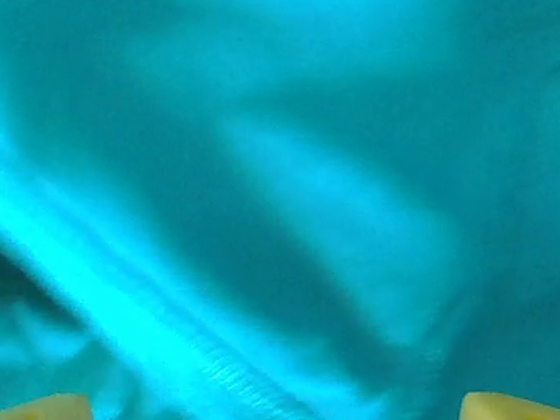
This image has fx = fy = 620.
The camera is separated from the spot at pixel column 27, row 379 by 25 cm.
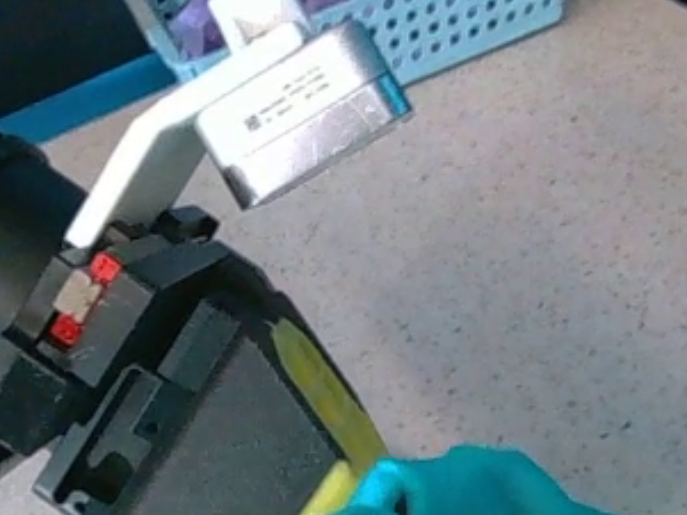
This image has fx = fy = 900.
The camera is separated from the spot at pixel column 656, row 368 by 43 cm.
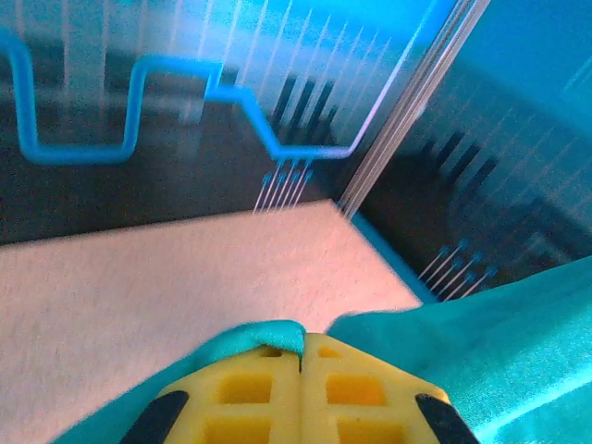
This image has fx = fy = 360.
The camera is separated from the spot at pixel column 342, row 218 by 87 cm.
